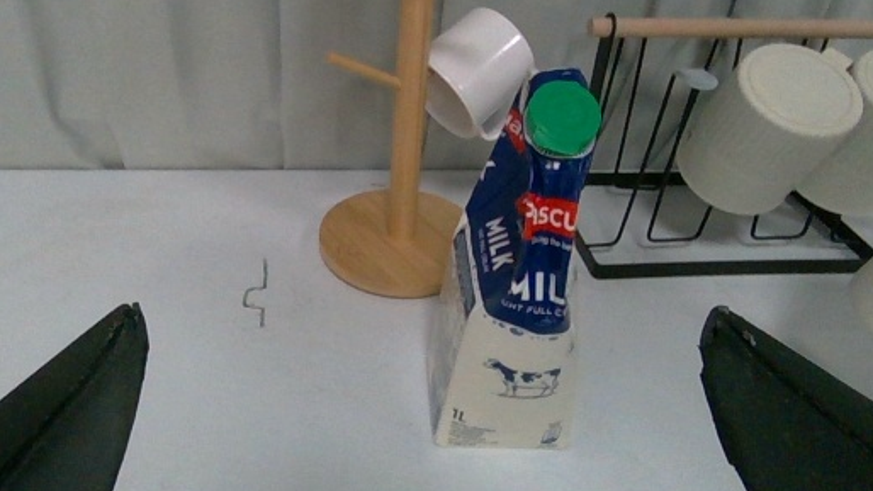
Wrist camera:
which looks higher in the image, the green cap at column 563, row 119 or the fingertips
The green cap at column 563, row 119.
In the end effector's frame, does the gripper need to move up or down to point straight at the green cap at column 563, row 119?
Down.
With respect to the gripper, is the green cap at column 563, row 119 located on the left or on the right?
Right.
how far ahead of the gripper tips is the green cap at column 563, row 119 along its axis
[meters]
0.171 m.
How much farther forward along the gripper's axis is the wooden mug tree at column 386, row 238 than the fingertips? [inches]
13.5 in.
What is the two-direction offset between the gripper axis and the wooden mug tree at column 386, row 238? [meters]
Right: 0.020 m, down: 0.235 m.
